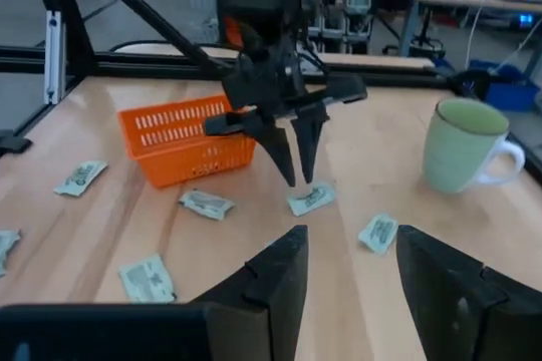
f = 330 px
(1) How far to the left or right of where the gripper is pointing is the orange tray at (x=179, y=154)? Tell me briefly.
Solution: About 17.1 cm left.
(2) Should the TCP slide left or right to align with the green cup at (x=466, y=140)? Tell me briefly.
Solution: I'd say right.
(3) Along the line the hand is pointing, how far ahead of the fingertips does the green cup at (x=466, y=140) lie? Tell me briefly.
Solution: 26.2 cm or so.
